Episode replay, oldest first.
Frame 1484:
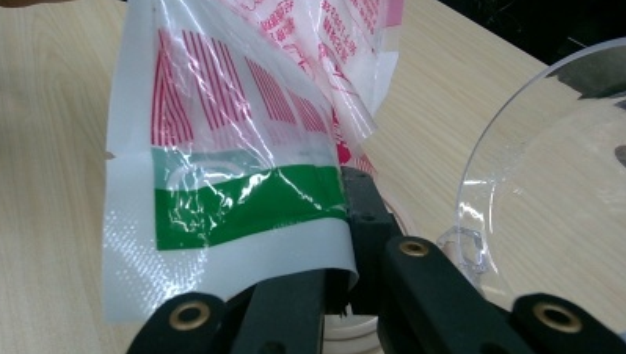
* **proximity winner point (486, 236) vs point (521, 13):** point (486, 236)
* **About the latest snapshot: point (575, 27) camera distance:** 133.5cm
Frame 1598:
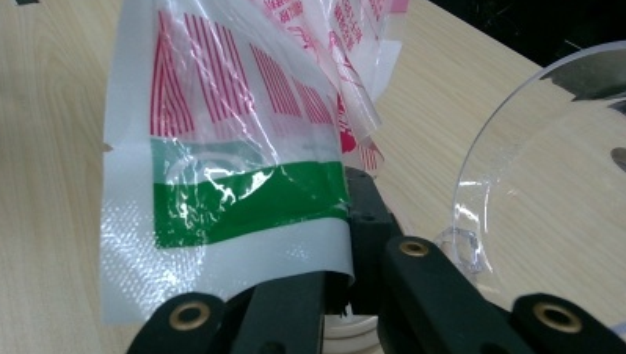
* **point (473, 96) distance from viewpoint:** 38.8cm
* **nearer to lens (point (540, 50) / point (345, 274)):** point (345, 274)
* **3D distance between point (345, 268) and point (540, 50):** 180.4cm
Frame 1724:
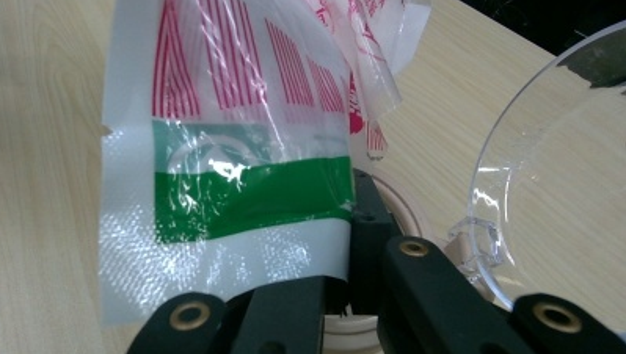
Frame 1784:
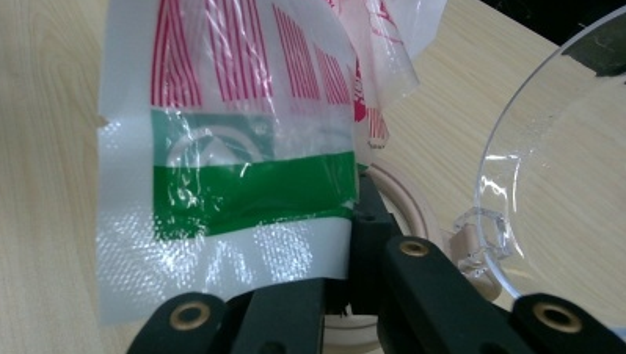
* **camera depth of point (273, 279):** 6.8cm
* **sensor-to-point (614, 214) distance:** 27.3cm
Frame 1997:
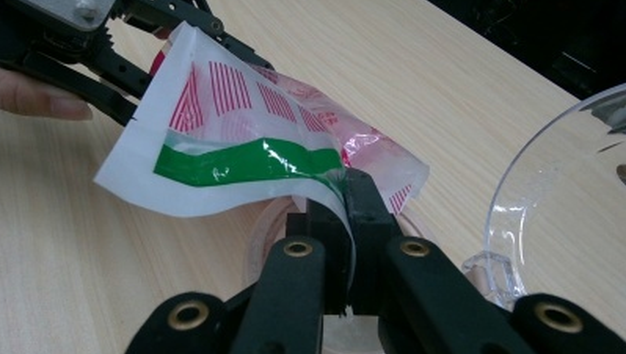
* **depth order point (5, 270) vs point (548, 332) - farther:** point (5, 270)
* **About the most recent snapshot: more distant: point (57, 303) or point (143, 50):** point (143, 50)
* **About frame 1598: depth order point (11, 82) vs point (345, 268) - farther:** point (11, 82)
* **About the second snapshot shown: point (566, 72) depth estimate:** 10.4cm
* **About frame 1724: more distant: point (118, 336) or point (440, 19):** point (440, 19)
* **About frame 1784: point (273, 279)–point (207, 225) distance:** 1.9cm
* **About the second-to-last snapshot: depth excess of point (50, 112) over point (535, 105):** 14.6cm
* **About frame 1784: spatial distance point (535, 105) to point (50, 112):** 31.4cm
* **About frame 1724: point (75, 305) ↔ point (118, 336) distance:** 3.1cm
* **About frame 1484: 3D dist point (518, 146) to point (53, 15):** 46.9cm
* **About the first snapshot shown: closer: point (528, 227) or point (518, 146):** point (518, 146)
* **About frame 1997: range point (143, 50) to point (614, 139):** 36.8cm
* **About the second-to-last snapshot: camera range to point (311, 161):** 8.0cm
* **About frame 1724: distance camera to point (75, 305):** 18.4cm
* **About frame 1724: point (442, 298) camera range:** 6.1cm
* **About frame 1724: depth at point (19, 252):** 19.7cm
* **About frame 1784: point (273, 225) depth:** 7.5cm
